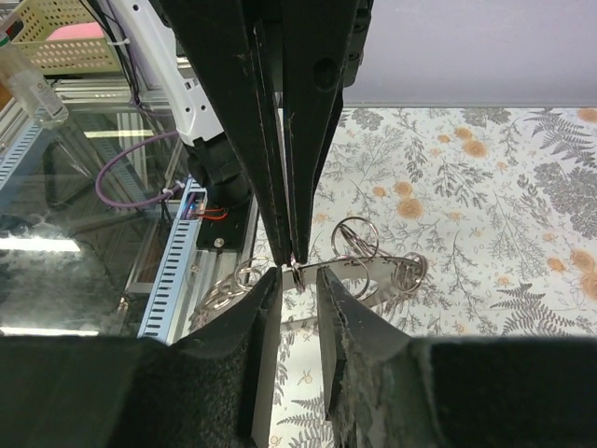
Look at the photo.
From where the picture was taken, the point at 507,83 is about 71.7cm away.
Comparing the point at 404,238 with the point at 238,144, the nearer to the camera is the point at 238,144.
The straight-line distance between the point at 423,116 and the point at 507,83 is 19.8cm.
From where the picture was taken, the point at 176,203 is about 60.1cm away.
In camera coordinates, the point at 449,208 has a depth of 56.0cm.
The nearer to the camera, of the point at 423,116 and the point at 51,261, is the point at 51,261.
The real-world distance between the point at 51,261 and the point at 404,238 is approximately 53.1cm.
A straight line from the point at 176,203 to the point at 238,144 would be 51.7cm long.
